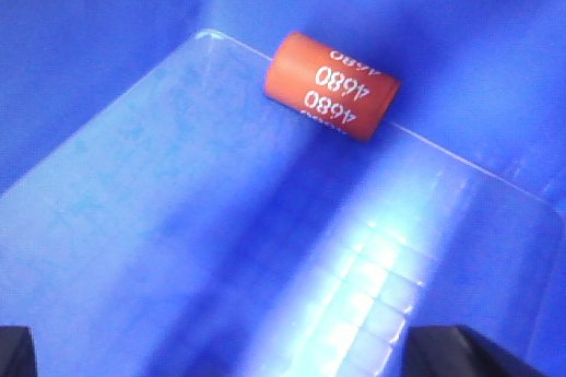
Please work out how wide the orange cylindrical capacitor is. Something like 1.6 inches.
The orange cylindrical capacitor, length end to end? It measures roughly 3.0 inches.
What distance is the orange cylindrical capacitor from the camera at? I'd estimate 12.8 inches.
